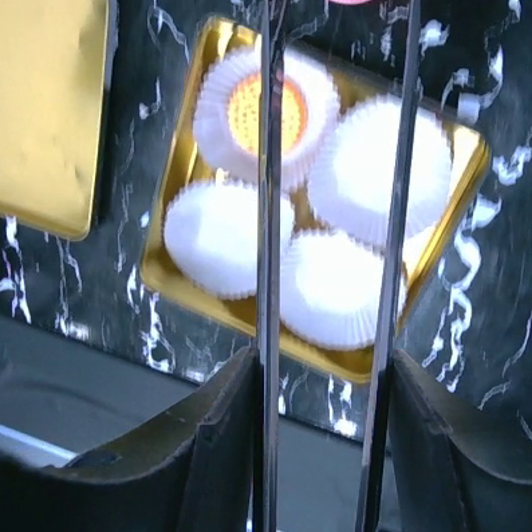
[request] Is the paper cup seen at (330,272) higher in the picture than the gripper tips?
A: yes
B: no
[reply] A
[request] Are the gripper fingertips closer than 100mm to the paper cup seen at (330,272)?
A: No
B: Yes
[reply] A
